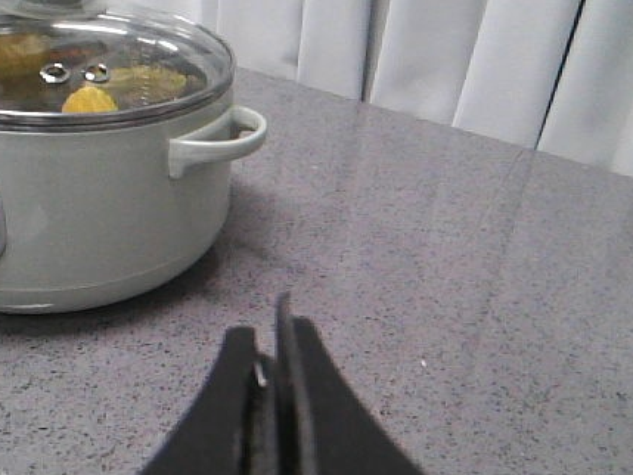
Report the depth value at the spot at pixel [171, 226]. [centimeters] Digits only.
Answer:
42.9
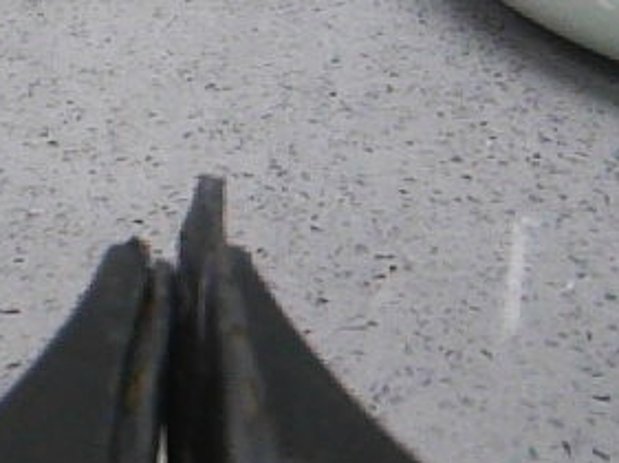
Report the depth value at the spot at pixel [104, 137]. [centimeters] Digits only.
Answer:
26.1
